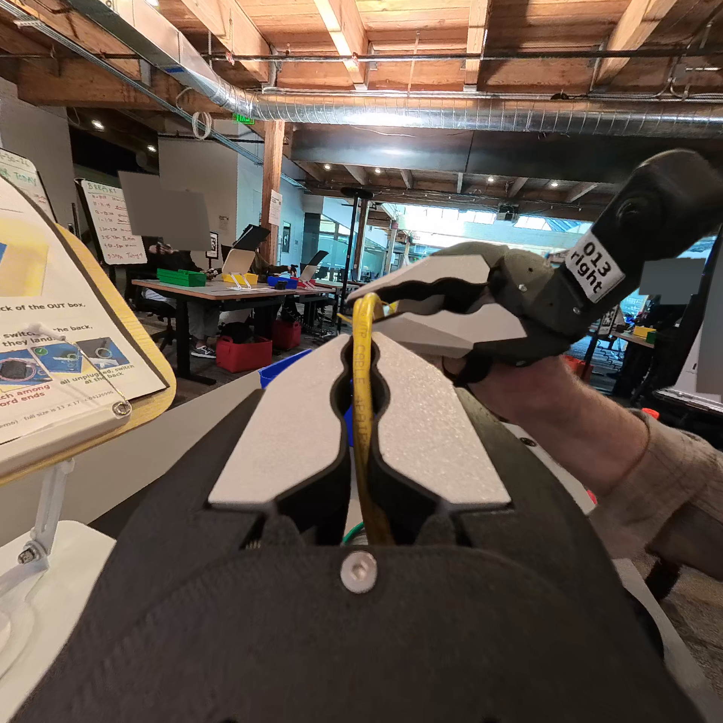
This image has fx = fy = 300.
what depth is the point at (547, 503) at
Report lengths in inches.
The depth is 2.5 inches.
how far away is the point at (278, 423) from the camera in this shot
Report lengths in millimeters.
Depth: 82 millimeters.
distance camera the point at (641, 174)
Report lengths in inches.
6.0 inches or so.
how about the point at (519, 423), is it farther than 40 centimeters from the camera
no
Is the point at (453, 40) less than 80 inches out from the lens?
no
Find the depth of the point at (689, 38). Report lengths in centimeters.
That's 272.9 centimeters.
